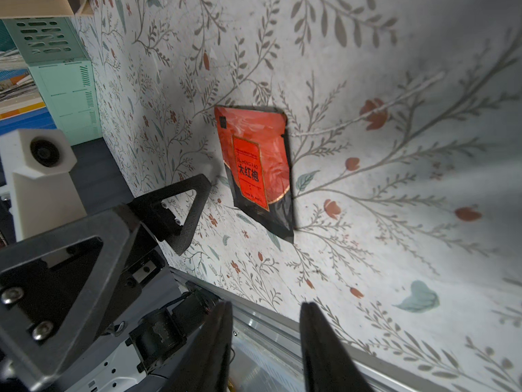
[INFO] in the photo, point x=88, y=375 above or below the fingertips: below
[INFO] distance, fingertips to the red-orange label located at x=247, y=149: 104 mm
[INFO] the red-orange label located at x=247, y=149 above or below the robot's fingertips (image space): above
